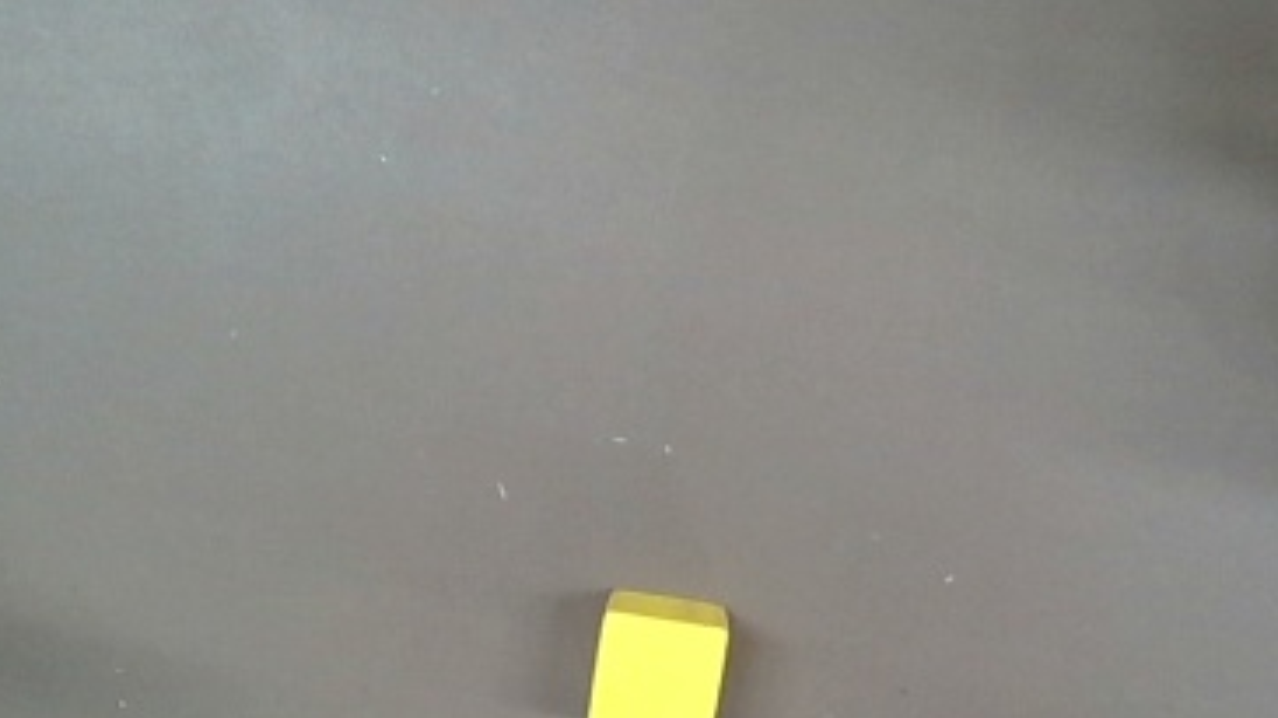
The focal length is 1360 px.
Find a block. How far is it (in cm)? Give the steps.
Position in the image: (660, 674)
Edges: (592, 659), (727, 678)
Apparent size = √((727 - 592)² + (678 - 659)²) = 136 px
True size ≈ 5.4 cm
Depth = focal length · true size / apparent size = 1360 · 5.4 / 136 = 54.0 cm
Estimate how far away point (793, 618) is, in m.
0.579
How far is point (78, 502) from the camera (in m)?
0.574
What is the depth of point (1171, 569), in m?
0.573
